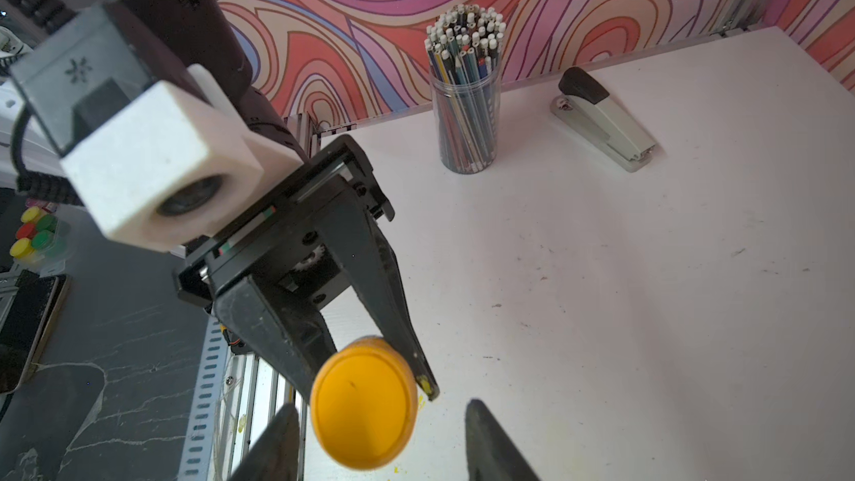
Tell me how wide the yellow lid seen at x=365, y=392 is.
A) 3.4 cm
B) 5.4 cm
A

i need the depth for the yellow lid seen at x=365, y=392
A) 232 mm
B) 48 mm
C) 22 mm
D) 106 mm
D

